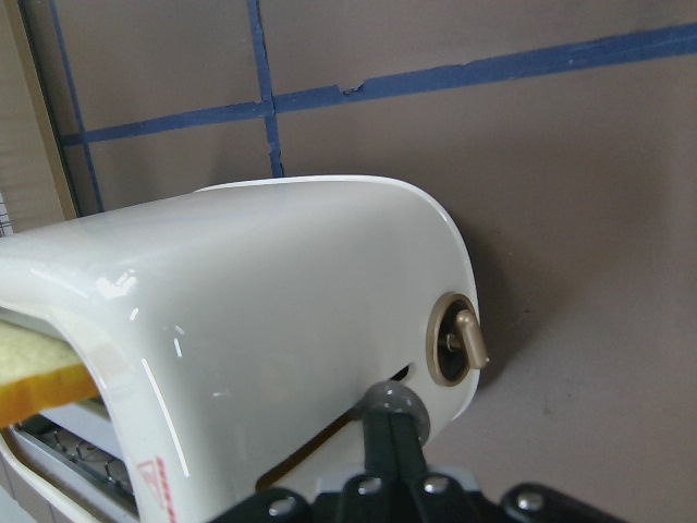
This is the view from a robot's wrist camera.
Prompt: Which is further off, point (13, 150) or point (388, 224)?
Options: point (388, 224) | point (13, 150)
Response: point (13, 150)

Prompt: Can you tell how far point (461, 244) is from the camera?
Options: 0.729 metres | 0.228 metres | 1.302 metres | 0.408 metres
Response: 0.228 metres

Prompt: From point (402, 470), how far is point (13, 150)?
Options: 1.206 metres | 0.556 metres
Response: 0.556 metres

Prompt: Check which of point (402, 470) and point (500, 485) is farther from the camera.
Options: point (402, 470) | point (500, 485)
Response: point (500, 485)

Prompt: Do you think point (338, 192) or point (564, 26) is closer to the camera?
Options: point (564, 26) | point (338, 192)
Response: point (564, 26)

